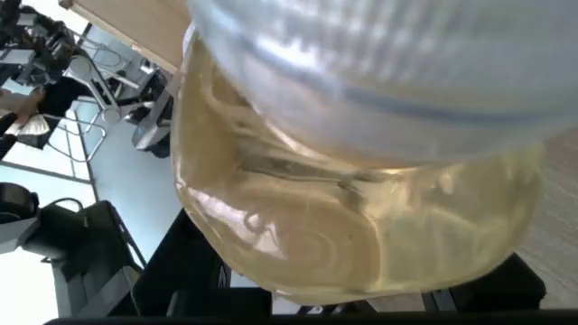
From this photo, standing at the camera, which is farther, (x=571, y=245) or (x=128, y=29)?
(x=128, y=29)

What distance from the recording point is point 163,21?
0.717 meters

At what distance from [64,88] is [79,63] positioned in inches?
42.99

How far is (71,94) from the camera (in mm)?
2394

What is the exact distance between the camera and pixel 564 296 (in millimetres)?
235

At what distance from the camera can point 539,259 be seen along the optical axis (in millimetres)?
251

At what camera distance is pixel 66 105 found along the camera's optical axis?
2.423 m

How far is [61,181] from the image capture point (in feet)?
8.085

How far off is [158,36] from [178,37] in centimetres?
4.7

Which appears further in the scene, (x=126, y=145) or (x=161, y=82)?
(x=126, y=145)

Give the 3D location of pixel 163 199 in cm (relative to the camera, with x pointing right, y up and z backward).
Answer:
(-78.9, -24.4, -188.3)

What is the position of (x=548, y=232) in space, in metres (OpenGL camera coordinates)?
(0.227, -0.061, -0.253)

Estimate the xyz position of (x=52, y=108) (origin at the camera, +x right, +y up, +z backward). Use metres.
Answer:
(-1.921, 0.436, -2.397)

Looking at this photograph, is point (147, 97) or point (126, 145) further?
point (126, 145)

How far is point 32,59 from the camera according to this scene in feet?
4.067

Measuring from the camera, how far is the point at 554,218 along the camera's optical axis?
0.254 m

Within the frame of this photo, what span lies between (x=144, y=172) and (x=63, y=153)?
47.53 inches

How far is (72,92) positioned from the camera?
2.393m

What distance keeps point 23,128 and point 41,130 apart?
117 mm

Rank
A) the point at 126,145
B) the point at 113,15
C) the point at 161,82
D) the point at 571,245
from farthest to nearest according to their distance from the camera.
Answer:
the point at 126,145, the point at 161,82, the point at 113,15, the point at 571,245

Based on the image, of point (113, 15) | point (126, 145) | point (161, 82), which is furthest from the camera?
point (126, 145)

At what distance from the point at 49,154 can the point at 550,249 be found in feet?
10.946

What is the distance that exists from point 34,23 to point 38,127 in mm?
1245
